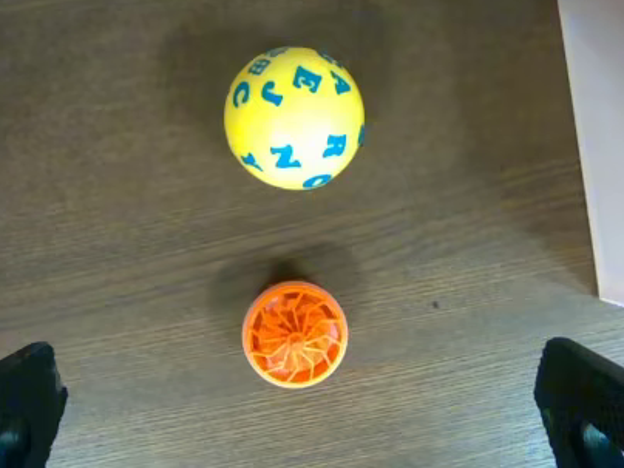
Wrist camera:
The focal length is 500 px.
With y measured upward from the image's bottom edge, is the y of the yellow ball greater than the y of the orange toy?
yes
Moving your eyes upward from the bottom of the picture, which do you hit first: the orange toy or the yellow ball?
the orange toy
